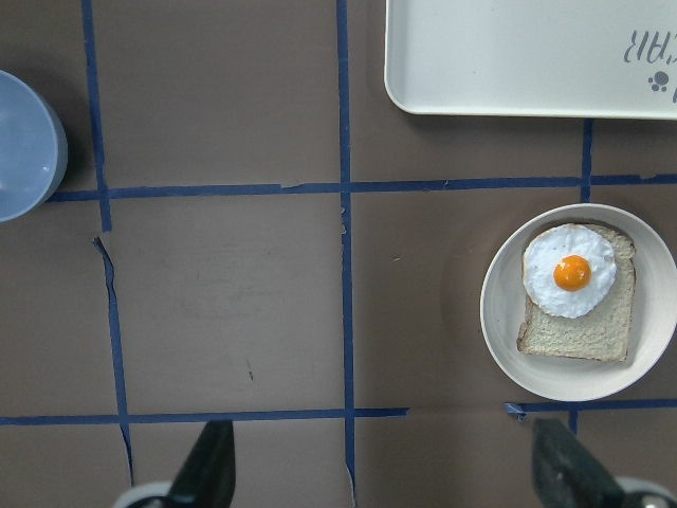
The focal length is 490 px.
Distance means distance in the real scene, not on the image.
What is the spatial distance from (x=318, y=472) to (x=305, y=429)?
5.3 cm

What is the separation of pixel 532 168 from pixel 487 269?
111 millimetres

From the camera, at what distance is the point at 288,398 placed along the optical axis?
0.524m

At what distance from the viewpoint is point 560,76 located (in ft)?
1.563

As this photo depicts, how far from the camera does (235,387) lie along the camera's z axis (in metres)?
0.521

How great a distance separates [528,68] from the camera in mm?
475

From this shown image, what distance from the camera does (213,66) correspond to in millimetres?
473

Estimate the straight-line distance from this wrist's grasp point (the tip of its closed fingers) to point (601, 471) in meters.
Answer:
0.067

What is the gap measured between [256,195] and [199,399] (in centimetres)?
22.7

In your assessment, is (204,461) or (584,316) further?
(584,316)

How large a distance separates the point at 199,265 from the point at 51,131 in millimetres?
189

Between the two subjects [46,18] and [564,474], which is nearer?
[564,474]

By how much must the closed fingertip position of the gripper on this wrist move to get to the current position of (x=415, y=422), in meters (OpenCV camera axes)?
(0.066, 0.125, 0.369)

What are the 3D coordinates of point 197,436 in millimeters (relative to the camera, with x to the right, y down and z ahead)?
(-158, 199, 529)

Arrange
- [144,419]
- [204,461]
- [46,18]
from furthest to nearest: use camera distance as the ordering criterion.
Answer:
[144,419]
[46,18]
[204,461]

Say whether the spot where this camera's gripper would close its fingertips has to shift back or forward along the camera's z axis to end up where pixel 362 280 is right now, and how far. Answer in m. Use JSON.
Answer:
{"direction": "forward", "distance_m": 0.345}

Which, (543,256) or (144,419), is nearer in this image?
(543,256)

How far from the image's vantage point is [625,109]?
1.579ft

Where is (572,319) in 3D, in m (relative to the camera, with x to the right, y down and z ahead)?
(0.233, 0.067, 0.496)

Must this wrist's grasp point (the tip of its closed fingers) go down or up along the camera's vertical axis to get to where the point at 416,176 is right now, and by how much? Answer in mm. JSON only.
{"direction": "up", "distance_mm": 136}

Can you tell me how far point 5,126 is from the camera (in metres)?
0.473

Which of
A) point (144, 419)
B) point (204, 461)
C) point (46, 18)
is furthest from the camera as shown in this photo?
point (144, 419)

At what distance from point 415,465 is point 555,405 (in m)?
0.166

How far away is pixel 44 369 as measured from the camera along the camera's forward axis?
0.517 metres

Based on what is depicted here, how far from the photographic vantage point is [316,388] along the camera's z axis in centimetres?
52.2

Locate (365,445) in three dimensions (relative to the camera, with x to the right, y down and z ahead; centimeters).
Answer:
(2.4, 20.9, 53.2)

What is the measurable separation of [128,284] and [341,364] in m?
0.236
